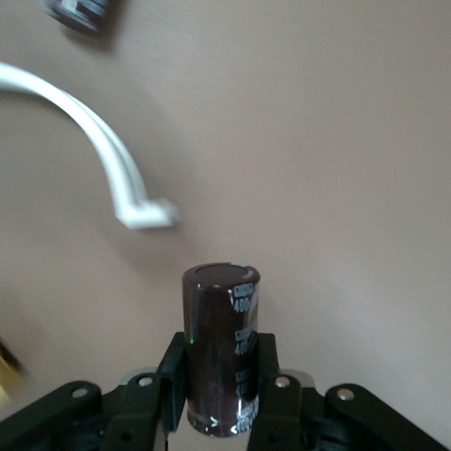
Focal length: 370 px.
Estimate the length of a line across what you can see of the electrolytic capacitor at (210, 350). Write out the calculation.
Physical span ≈ 2.8 cm
Opposite edges: (184, 350), (257, 350)
Span in pixels = 257 - 184 = 73 px
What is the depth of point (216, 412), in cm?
13.2
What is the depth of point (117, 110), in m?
0.213
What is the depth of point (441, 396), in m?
0.260
